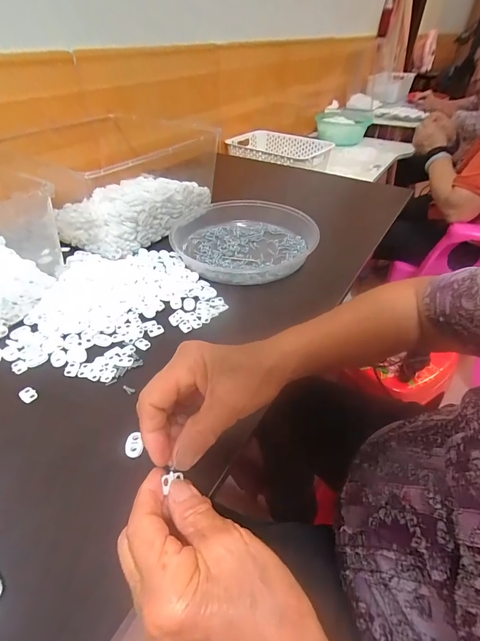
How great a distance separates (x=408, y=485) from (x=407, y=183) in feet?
4.485

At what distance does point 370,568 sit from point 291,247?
0.430 metres

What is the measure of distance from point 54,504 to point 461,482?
31.2 cm

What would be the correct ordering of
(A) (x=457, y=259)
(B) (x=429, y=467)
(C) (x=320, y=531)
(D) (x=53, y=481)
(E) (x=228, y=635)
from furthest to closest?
(A) (x=457, y=259) → (C) (x=320, y=531) → (B) (x=429, y=467) → (D) (x=53, y=481) → (E) (x=228, y=635)

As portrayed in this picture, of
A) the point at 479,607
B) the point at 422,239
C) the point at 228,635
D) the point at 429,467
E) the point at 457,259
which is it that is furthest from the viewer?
the point at 422,239

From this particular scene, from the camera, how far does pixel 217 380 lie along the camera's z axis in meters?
0.222

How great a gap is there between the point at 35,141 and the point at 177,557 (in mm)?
735

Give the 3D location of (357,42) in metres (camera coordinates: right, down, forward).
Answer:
(0.632, -1.497, 1.765)

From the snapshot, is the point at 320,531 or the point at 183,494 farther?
the point at 320,531

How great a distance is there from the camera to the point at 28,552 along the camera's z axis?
0.762ft

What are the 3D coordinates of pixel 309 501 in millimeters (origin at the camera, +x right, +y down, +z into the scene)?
(154, 404, 729)

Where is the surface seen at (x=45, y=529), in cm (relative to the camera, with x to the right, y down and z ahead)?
(-14.6, 15.6, 24.5)

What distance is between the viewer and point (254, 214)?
629mm

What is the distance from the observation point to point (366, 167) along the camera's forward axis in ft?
3.969

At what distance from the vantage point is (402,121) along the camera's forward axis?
5.215 ft

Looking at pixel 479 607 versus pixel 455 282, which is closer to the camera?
pixel 479 607

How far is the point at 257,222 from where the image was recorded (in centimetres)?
62.1

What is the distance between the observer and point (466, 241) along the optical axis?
0.941 m

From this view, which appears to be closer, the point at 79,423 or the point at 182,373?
the point at 182,373

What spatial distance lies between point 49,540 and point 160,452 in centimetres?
11.6

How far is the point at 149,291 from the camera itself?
1.487ft

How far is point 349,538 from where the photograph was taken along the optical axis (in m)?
0.331

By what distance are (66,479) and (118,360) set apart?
129 millimetres
